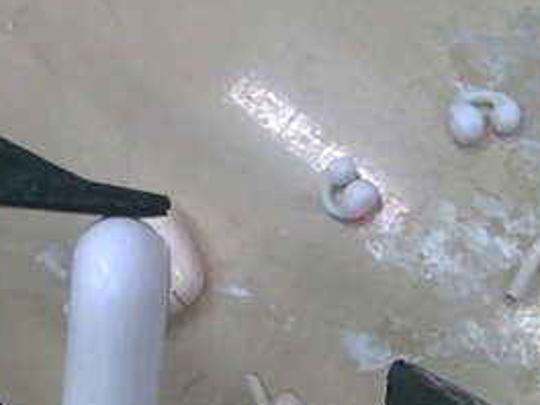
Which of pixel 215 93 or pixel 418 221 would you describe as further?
pixel 215 93

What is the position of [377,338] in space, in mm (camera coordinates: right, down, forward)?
(45, 58, 347)

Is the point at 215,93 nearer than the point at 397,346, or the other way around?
the point at 397,346

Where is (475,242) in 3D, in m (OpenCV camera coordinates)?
(0.084, 0.017, 0.348)

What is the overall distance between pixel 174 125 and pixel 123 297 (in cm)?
21.2

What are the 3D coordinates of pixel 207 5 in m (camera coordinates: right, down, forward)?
(-0.032, -0.097, 0.411)

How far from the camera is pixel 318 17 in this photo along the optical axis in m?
0.394

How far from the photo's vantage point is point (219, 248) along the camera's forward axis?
1.228ft

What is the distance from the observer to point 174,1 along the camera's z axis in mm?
416

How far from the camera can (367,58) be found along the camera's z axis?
383mm

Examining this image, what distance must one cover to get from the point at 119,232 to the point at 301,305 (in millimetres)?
172

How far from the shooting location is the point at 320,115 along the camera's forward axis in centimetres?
38.0

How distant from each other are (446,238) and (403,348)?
0.050m

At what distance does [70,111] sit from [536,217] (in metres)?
0.228

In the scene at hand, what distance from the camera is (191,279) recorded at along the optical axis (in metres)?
0.359

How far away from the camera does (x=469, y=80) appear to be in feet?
1.209

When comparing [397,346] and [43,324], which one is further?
[43,324]

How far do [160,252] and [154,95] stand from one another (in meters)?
0.215

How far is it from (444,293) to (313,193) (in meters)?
0.072

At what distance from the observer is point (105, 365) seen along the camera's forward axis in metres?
0.194

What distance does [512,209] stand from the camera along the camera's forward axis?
349 millimetres
